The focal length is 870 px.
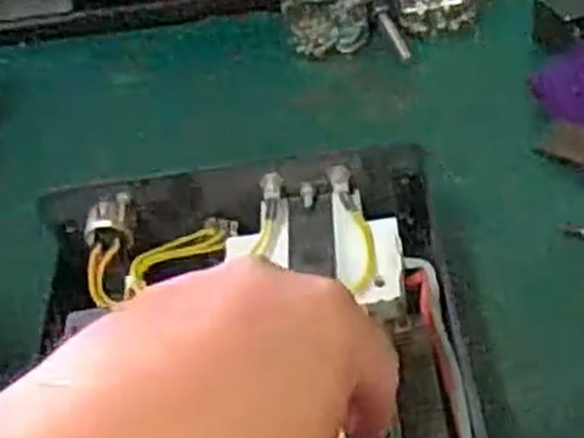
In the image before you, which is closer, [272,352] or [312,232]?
[272,352]

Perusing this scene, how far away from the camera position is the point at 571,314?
433mm

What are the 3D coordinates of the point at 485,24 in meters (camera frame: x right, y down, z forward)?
(0.144, -0.145, 0.641)

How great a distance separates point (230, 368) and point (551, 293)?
290 mm

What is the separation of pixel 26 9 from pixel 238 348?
1.910 ft

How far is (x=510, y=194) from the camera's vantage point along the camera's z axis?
0.507m

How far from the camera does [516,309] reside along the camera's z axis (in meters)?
0.444

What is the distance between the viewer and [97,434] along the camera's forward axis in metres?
0.177

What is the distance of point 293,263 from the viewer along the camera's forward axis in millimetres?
382

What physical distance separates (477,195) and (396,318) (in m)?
0.173

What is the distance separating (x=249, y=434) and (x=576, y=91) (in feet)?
1.366

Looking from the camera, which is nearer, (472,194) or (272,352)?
(272,352)

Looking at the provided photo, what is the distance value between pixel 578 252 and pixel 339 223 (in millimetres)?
152

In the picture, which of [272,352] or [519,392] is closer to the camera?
[272,352]

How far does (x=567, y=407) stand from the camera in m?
0.394

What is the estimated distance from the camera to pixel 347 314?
0.727 feet

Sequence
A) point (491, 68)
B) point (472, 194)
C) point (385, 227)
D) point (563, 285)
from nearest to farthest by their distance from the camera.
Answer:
point (385, 227) < point (563, 285) < point (472, 194) < point (491, 68)

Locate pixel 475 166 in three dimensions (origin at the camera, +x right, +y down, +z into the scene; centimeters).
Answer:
(11.3, -3.2, 53.2)

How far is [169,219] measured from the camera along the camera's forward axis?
1.328 ft

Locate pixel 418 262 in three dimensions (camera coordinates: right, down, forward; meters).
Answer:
(0.056, 0.019, 0.386)

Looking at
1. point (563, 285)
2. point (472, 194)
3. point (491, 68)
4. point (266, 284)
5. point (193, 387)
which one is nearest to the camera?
point (193, 387)

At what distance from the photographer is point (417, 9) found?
2.138ft

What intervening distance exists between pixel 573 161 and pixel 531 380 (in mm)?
161
